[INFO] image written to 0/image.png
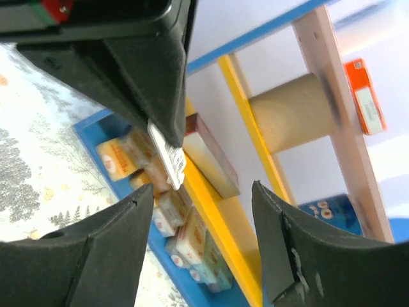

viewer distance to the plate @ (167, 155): 133 millimeters.
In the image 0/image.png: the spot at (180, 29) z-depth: 68 millimeters.
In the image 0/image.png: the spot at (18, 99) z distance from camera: 344 millimeters.
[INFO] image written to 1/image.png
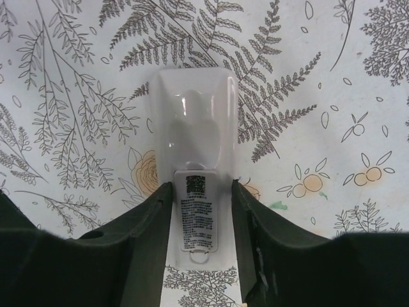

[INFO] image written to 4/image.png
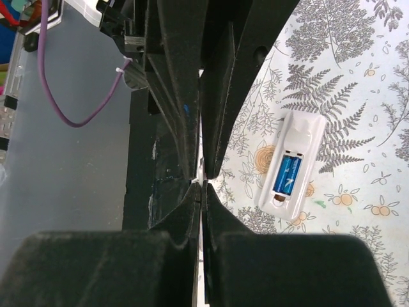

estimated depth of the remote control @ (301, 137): 296 millimeters.
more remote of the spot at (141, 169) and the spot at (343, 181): The spot at (141, 169).
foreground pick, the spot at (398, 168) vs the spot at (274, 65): The spot at (398, 168).
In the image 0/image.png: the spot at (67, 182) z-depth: 370 millimeters.
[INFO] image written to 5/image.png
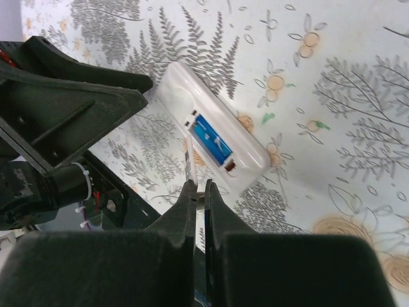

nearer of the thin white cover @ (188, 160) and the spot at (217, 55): The thin white cover @ (188, 160).
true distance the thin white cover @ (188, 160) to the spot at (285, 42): 109 millimeters.
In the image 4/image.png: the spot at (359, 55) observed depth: 310 millimeters.
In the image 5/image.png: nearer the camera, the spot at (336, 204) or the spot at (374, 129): The spot at (374, 129).
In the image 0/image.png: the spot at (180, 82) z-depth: 82 millimeters.
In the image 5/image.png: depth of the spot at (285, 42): 179 millimeters.
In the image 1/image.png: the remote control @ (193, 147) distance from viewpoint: 138 millimeters.
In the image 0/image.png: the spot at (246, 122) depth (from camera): 364 millimeters.
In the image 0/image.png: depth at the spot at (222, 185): 506 millimeters.
